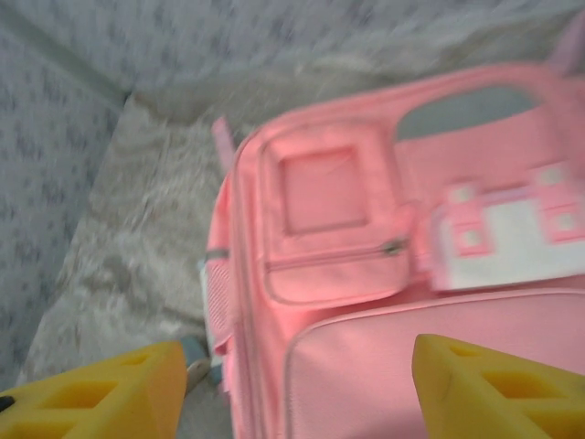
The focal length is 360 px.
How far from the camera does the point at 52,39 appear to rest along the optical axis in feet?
2.059

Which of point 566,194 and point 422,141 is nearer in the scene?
point 566,194

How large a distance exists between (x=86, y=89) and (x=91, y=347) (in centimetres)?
49.9

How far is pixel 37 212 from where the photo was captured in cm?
64.2

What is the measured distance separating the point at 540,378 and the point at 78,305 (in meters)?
0.638

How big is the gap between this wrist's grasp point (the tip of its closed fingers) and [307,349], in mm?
166

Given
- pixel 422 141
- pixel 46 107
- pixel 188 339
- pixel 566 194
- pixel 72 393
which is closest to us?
pixel 72 393

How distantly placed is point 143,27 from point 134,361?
61.8cm

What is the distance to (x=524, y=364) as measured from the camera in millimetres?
72

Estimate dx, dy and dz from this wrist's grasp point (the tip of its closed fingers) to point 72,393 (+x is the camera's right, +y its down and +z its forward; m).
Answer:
(-0.045, -0.001, -0.023)

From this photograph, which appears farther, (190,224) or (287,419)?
(190,224)

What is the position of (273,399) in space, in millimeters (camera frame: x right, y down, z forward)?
(-14, 128, 253)

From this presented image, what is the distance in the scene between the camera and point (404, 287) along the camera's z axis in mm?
258

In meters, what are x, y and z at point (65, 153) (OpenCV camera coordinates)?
(-0.438, -0.128, 0.679)

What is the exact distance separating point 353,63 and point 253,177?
252 mm

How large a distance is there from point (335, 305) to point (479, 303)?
96mm

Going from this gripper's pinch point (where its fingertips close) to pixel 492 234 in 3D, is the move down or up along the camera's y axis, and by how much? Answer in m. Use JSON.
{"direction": "up", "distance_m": 0.025}

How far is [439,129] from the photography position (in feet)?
0.969

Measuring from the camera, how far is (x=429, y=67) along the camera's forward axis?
16.18 inches

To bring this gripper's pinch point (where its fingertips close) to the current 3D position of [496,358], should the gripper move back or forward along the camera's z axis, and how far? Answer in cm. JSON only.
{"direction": "back", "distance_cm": 1.8}

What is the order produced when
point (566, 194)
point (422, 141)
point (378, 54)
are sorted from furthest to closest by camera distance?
point (378, 54) > point (422, 141) > point (566, 194)

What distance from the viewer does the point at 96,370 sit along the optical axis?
0.245 ft

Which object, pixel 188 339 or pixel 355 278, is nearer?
pixel 355 278

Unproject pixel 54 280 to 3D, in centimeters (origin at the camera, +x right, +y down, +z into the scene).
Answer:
(-45.7, 11.5, 67.4)

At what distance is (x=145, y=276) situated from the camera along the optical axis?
51.2 centimetres

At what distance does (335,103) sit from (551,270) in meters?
0.228

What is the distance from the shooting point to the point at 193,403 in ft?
1.323
